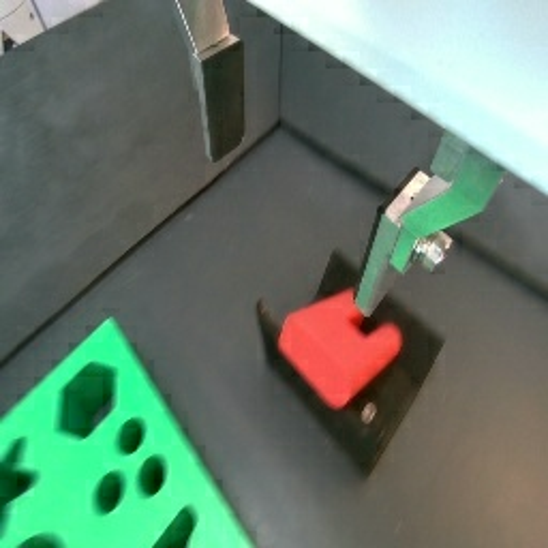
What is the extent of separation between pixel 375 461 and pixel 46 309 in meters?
0.367

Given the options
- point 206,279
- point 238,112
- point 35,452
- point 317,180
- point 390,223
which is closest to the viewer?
point 390,223

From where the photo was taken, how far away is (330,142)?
18.09 inches

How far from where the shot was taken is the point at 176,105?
44.1 cm

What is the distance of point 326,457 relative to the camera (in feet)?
0.928

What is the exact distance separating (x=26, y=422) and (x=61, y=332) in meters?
0.117

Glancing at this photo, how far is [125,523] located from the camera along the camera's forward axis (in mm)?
230

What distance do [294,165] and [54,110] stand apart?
29.8cm

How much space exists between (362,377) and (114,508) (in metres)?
0.205

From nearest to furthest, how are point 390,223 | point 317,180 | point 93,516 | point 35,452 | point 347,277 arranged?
point 390,223, point 93,516, point 35,452, point 347,277, point 317,180

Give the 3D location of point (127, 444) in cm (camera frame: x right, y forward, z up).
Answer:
(-11.4, 27.0, -10.2)

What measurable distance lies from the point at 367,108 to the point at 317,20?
15.31 inches

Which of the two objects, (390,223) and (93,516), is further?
(93,516)

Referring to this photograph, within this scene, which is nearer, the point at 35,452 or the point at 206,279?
the point at 35,452

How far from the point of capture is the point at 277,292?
0.371 metres

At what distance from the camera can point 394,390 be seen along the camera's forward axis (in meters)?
0.296

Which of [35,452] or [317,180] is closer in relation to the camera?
[35,452]

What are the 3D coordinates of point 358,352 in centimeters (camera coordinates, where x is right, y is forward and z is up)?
(6.8, 25.1, -4.3)

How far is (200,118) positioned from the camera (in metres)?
0.464

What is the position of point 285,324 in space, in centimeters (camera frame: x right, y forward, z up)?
(1.4, 25.5, -2.7)

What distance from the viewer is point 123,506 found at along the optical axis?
235 mm

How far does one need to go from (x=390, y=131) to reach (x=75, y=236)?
1.285 ft

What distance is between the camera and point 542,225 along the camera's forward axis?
326 millimetres
